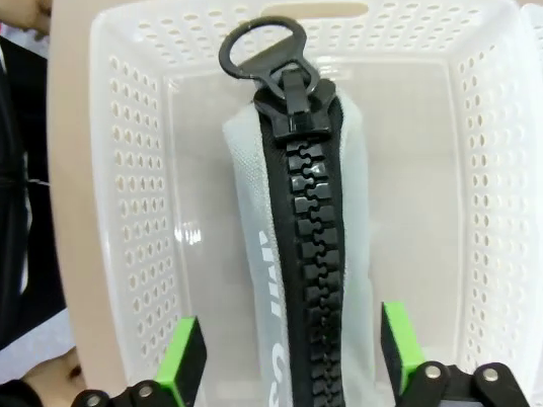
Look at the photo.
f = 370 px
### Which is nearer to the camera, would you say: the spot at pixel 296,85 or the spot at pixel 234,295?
the spot at pixel 296,85

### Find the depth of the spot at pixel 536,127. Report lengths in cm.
14.4 centimeters

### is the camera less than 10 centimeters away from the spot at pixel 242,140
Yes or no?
no

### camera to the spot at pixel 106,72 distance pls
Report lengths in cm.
15.3 centimeters

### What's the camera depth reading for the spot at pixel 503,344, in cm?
17.3 centimeters

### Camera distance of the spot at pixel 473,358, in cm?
20.8 centimeters

